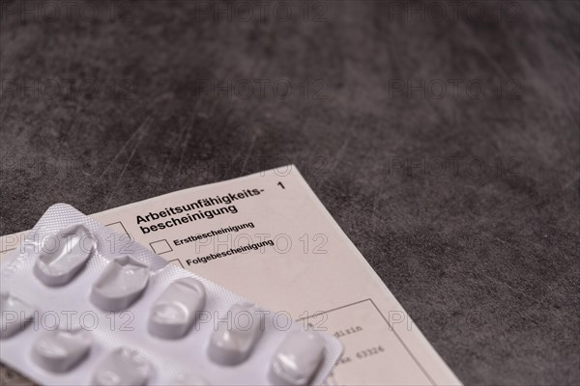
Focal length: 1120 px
### Hey, how wide's the white pill at x=236, y=335? Tell me briefly.
In reality, the white pill at x=236, y=335 is 0.011 metres wide.

### Need depth of the white pill at x=236, y=335 from the camera. Tell me briefly.
The z-distance from the camera to the white pill at x=236, y=335 is 0.280 metres.

